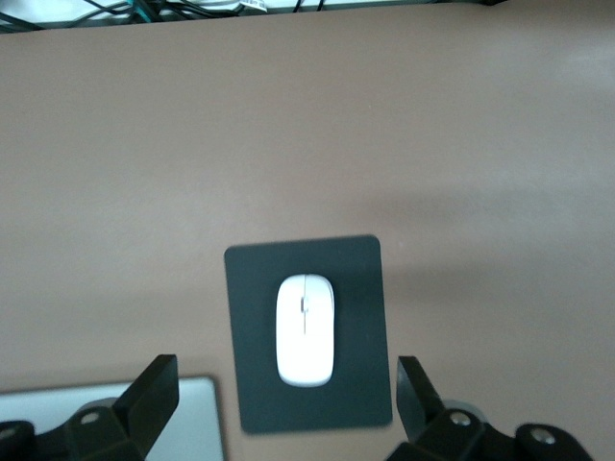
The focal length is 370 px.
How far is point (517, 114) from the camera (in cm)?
37.9
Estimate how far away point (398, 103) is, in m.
0.380
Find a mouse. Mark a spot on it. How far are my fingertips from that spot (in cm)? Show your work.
Where the fingertips would meet: at (287, 375), depth ~ 16.4 cm
Mouse: at (306, 303), depth ~ 36.2 cm
Ahead = object depth - fingertip depth = 36.2 - 16.4 = 19.8 cm
Right of the fingertips ~ 0.6 cm
Down from the fingertips ~ 0.4 cm
Distance = sqrt(ahead**2 + right**2 + down**2) = sqrt(19.8**2 + 0.6**2 + 0.4**2) = 19.8 cm
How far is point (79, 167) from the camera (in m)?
0.390
